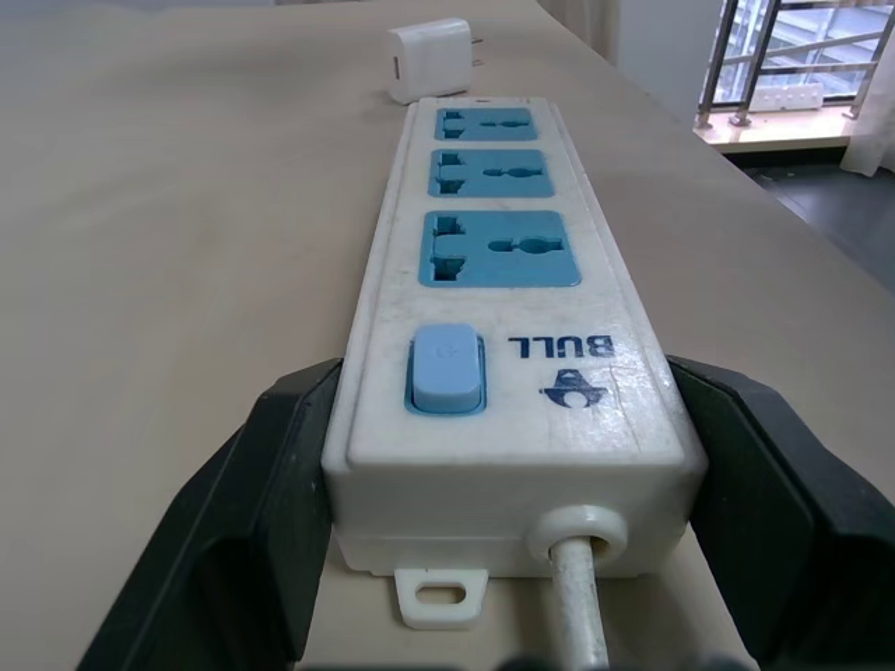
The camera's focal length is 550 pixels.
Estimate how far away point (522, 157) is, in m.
0.16
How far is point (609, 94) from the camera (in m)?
0.29
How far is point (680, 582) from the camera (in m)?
0.09
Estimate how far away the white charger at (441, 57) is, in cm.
29.9
